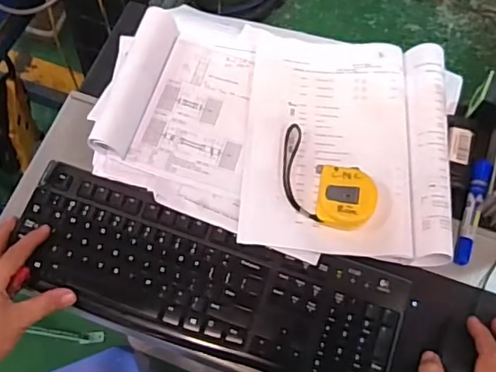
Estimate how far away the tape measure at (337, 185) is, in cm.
62.6
